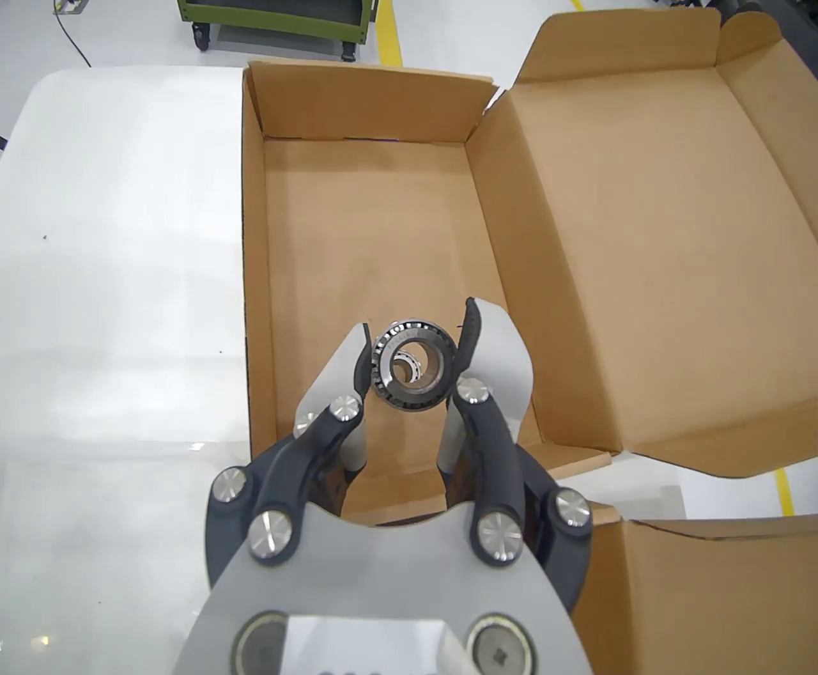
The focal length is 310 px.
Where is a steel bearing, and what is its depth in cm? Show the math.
Location: (424, 392)
Edges: (409, 410), (416, 319)
Size in pixels = √((416 − 409)² + (410 − 319)²) = 91 px
True size ≈ 3.7 cm
Depth = focal length × true size / size in pixels = 310 × 3.7 / 91 = 12.6 cm
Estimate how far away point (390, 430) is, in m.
0.219
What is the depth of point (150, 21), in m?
1.017
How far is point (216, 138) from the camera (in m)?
0.268
